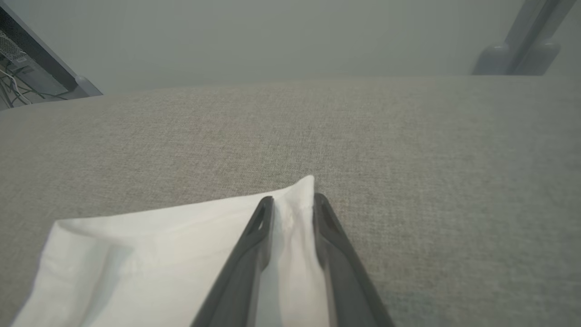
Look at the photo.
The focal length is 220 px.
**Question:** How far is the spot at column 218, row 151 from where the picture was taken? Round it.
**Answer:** About 16 centimetres.

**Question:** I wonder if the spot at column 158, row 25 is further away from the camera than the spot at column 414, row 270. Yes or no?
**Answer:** Yes.

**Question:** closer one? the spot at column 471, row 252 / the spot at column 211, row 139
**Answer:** The spot at column 471, row 252.

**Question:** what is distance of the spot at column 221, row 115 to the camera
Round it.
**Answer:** About 19 centimetres.

